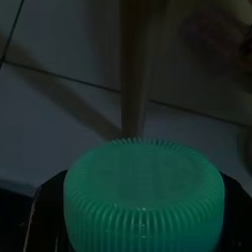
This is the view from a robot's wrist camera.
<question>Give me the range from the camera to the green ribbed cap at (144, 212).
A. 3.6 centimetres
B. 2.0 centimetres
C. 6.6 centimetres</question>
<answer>C. 6.6 centimetres</answer>
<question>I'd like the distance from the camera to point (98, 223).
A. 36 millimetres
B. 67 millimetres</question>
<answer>B. 67 millimetres</answer>
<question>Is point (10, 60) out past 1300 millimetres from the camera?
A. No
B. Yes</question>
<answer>A. No</answer>
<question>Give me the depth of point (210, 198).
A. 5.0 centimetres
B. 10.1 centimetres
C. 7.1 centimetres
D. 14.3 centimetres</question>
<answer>C. 7.1 centimetres</answer>
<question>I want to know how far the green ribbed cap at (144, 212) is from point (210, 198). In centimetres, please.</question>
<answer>1.1 centimetres.</answer>
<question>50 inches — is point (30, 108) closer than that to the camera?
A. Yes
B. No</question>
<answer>A. Yes</answer>
